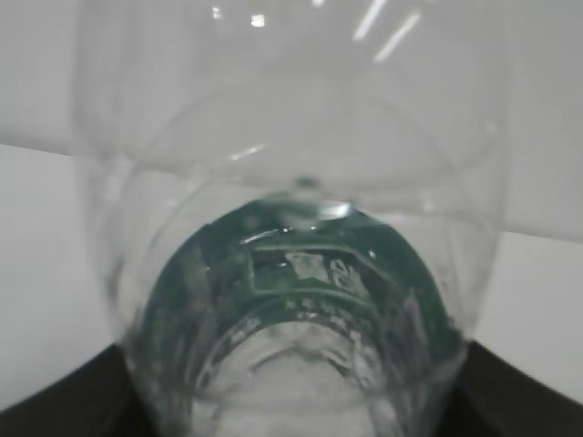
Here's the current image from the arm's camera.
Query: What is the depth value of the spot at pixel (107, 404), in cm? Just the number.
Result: 6.6
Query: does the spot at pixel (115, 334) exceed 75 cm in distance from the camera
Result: no
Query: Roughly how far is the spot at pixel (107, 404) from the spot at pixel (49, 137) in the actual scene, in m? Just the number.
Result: 0.658
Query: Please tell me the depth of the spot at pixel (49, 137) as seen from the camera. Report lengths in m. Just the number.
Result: 0.632
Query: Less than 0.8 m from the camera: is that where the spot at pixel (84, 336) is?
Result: yes
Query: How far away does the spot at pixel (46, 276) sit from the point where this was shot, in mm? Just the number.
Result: 420
